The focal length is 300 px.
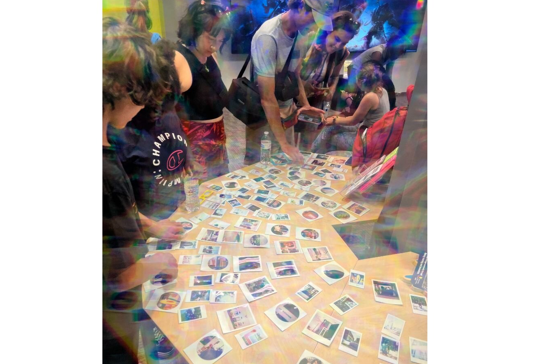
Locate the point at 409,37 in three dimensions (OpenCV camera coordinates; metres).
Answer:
(0.59, -0.63, 1.36)

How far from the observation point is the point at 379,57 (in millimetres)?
1400

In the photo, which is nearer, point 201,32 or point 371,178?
point 201,32

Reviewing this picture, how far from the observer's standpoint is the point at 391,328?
0.74m

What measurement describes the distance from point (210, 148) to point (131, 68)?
1.50 ft

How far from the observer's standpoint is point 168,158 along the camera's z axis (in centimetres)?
103

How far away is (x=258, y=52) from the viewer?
48.0 inches

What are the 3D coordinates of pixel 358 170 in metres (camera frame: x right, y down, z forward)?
(0.40, -0.05, 1.42)

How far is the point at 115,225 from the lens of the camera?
746 mm

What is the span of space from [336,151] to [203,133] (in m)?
0.66

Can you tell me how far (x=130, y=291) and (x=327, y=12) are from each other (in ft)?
4.15

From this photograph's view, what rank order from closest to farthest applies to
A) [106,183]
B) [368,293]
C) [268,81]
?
[106,183], [368,293], [268,81]

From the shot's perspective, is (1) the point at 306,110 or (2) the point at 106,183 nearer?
(2) the point at 106,183

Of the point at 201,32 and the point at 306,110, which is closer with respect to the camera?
the point at 201,32

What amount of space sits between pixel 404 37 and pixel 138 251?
137 centimetres

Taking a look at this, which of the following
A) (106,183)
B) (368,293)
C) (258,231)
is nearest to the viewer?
(106,183)

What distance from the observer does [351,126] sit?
148 centimetres

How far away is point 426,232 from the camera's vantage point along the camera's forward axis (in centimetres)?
96

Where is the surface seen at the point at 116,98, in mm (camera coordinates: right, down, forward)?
(-396, -212, 764)

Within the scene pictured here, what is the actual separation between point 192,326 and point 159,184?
0.49 meters

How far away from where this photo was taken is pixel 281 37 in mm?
1280

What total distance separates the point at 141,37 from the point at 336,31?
32.8 inches

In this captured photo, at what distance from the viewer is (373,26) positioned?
134 centimetres
